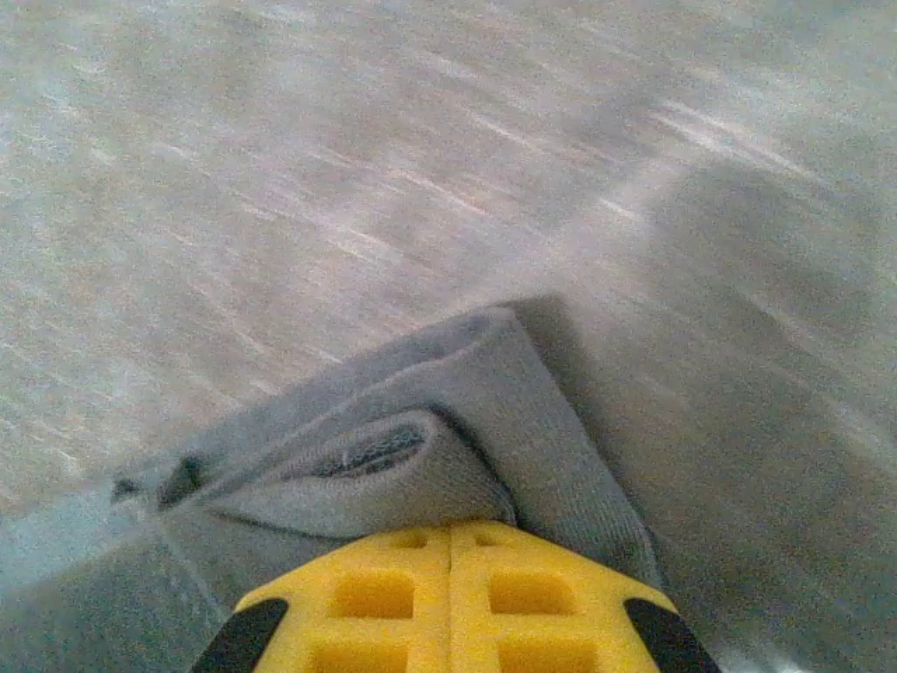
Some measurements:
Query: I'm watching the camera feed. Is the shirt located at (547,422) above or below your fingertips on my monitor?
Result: Above.
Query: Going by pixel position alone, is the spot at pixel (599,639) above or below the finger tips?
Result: Below.
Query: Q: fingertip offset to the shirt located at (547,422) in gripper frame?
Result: 1.4 cm right; 2.3 cm up; 0.1 cm forward.
